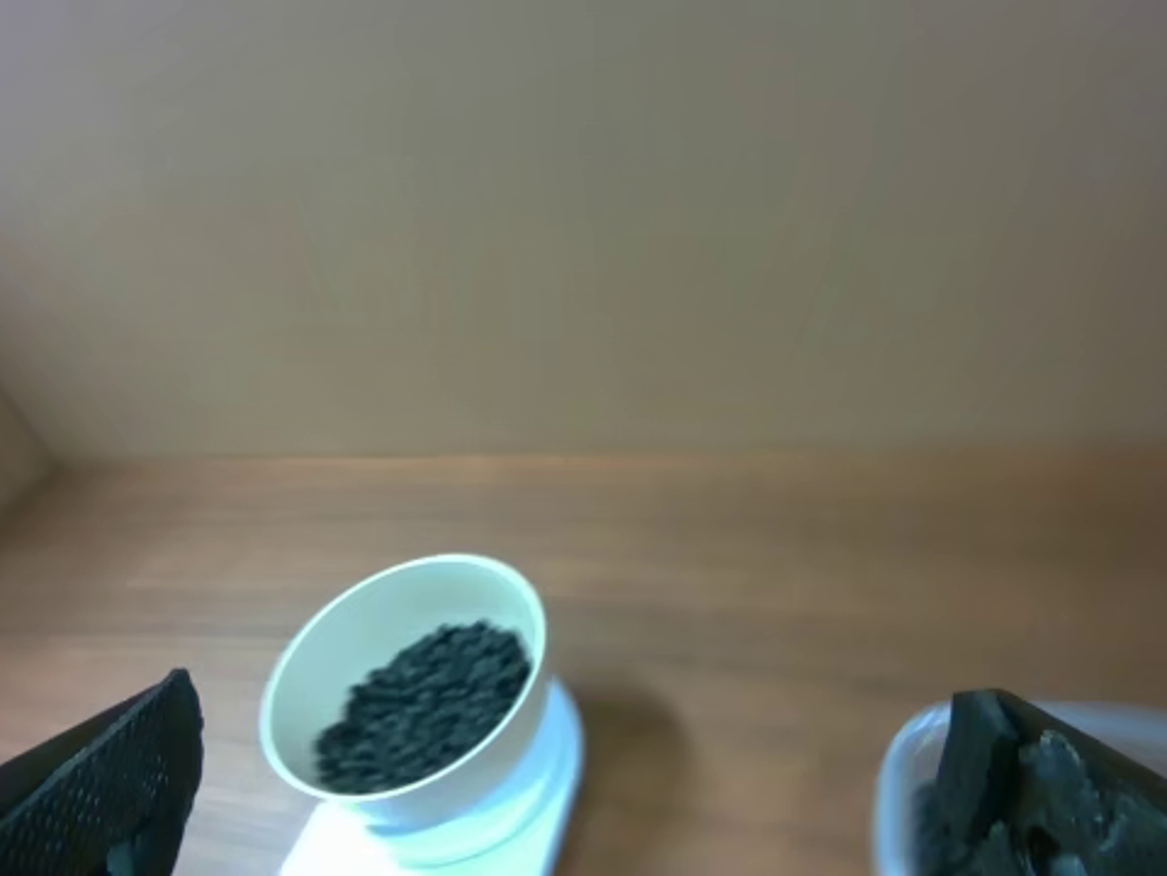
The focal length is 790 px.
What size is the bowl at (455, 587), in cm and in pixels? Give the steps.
Actual size ≈ 16.6 cm
Opposite edges: (352, 812), (473, 554)
Size in the image = sqrt((473 - 352)^2 + (812 - 554)^2) = 285 px
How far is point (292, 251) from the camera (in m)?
0.69
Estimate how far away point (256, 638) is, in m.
0.65
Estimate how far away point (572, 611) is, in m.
0.59
